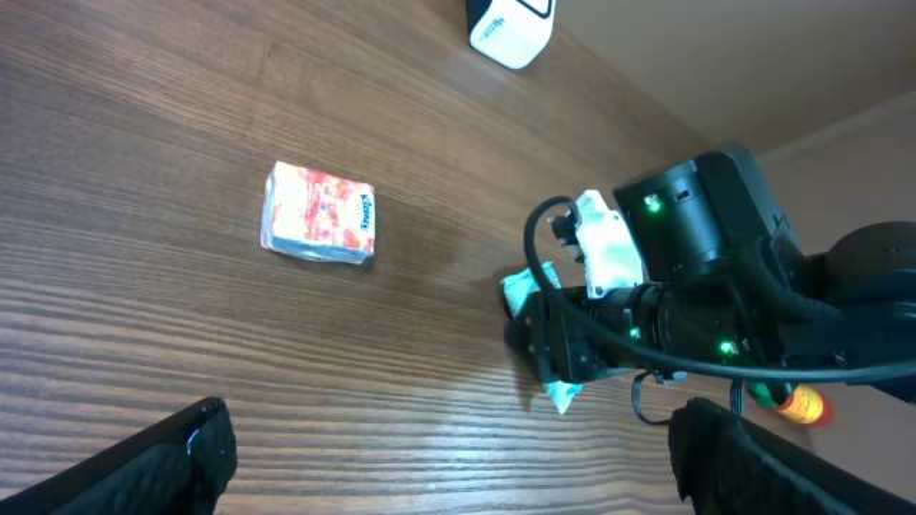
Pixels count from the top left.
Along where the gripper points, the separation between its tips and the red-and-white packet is 21.9 centimeters.
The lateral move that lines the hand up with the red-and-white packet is 9.2 centimeters to the left.
